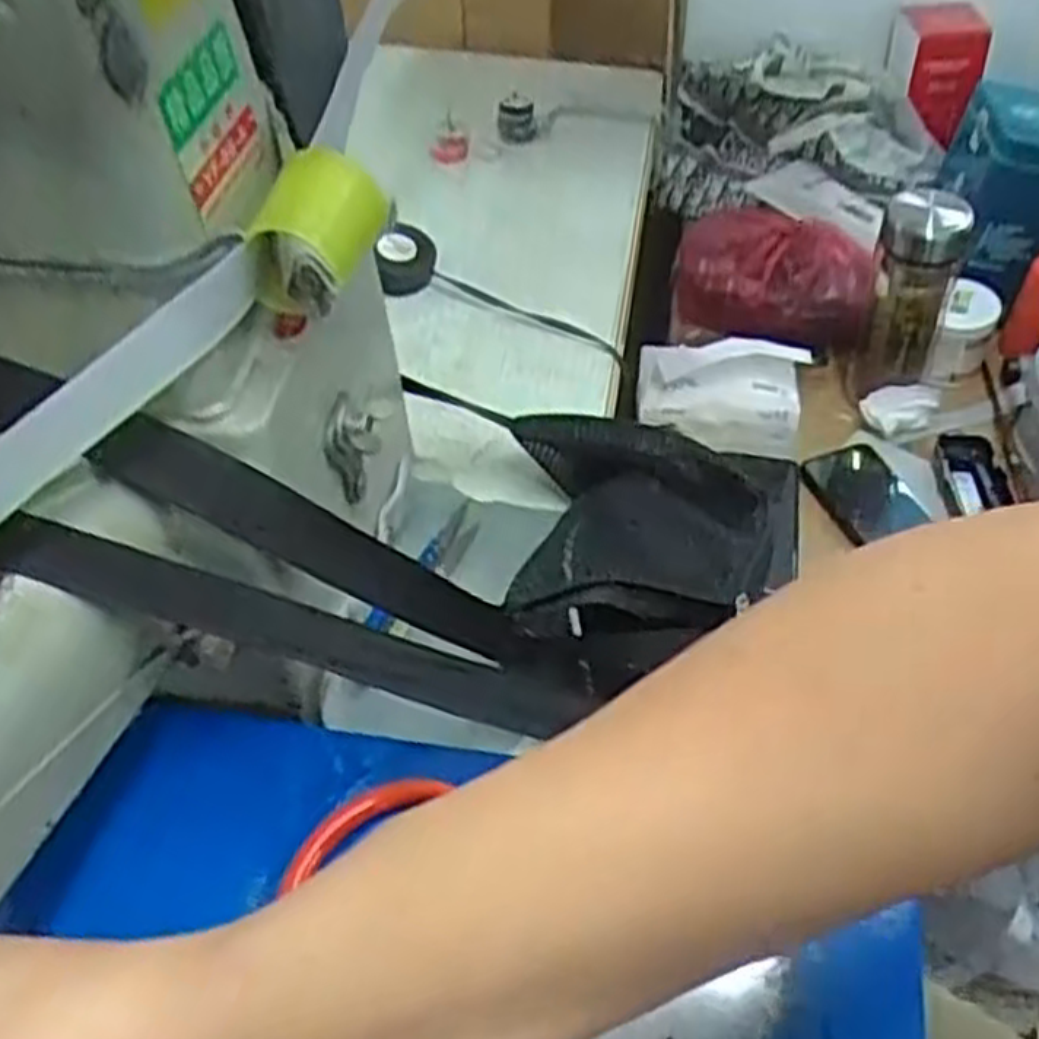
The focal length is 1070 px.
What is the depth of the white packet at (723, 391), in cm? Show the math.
Endpoints: (635, 398), (800, 398)
Real size ≈ 14.9 cm
Size in pixels = 800 - 635 = 165 px
Depth = focal length · real size / size in pixels = 1070 · 14.9 / 165 = 96.6 cm
